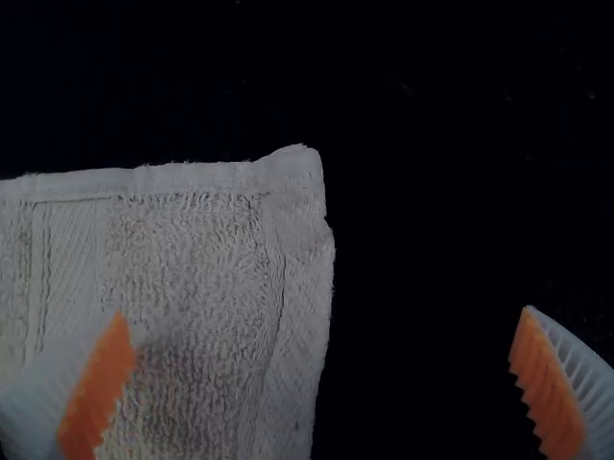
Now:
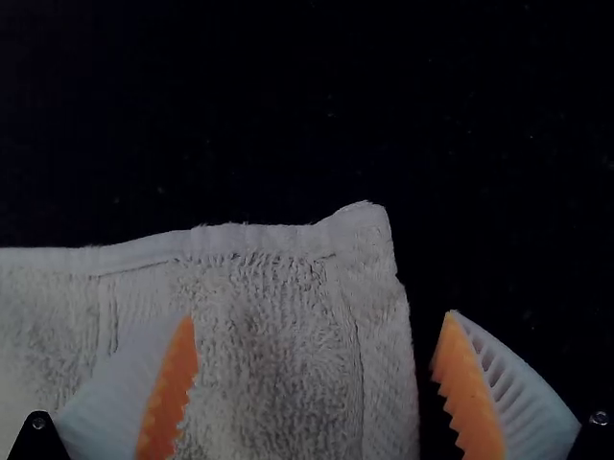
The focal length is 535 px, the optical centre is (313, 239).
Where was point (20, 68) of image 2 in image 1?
out of view
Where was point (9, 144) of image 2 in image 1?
out of view
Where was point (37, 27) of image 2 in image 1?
out of view
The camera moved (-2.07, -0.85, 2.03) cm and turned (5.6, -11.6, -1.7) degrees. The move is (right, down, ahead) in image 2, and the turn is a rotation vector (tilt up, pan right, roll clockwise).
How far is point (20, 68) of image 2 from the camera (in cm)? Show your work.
Match in image 1: out of view, so can't triangulate
Estimated depth: about 20.1 cm
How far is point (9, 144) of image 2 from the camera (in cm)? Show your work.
Match in image 1: out of view, so can't triangulate
Estimated depth: about 18.8 cm
